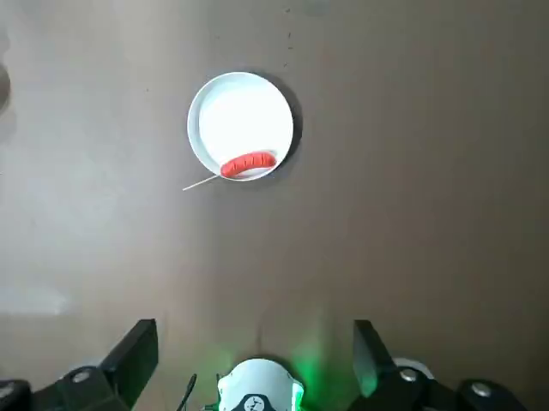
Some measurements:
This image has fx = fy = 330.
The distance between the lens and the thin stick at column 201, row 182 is 62cm.
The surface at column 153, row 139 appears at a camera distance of 61cm.
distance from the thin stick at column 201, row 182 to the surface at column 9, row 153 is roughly 38cm
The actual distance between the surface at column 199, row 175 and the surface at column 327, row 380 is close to 52cm.
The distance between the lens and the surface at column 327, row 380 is 72cm.
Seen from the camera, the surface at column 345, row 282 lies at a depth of 66cm.
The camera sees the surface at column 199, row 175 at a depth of 62cm.
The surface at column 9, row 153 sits 63cm from the camera.
